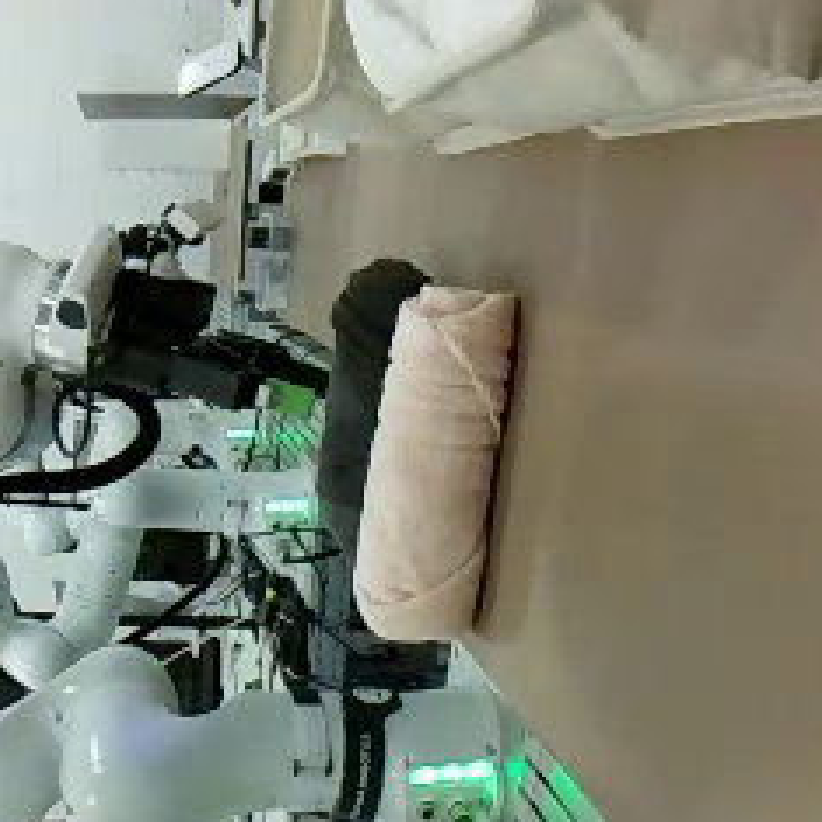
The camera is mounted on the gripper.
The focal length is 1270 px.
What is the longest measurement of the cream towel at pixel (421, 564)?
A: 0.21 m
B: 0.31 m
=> A
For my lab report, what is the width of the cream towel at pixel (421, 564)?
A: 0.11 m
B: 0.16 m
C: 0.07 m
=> C
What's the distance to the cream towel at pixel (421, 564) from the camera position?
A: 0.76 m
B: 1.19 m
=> A
